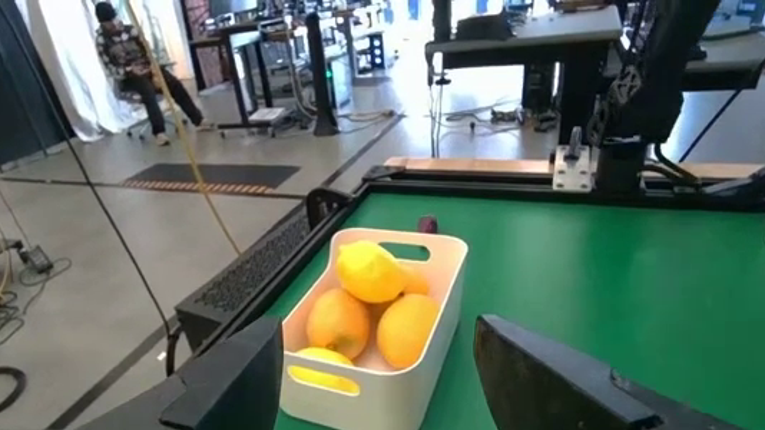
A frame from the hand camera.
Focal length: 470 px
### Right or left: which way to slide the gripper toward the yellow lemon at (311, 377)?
The answer is left.

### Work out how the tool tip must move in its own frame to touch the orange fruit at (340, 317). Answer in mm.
It's 10 millimetres to the left, 128 millimetres down and 269 millimetres forward.

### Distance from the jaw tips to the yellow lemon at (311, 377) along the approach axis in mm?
200 millimetres from the fingertips.

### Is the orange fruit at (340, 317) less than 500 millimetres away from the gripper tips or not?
yes

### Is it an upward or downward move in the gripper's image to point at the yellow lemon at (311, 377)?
It's down.

